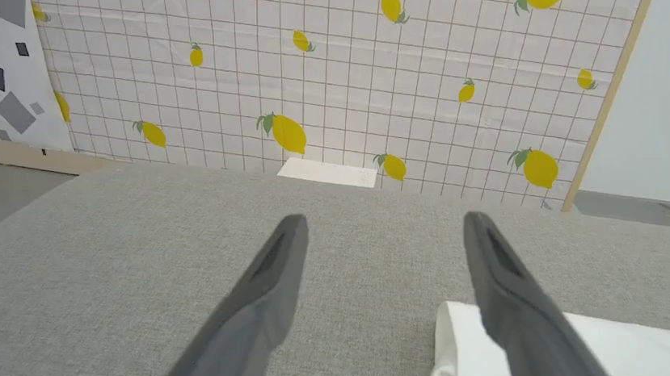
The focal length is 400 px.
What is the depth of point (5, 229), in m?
0.332
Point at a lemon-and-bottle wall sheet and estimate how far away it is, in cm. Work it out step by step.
Position in the image: (258, 45)
Edge pixels: (40, 24), (607, 91)
Apparent size = √((607 − 40)² + (91 − 24)²) = 571 px
Actual size ≈ 124.3 cm
Distance from the camera = focal length × actual size ÷ apparent size = 400 × 124.3 ÷ 571 = 87.1 cm
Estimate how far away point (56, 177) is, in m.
1.048
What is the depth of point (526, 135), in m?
0.879
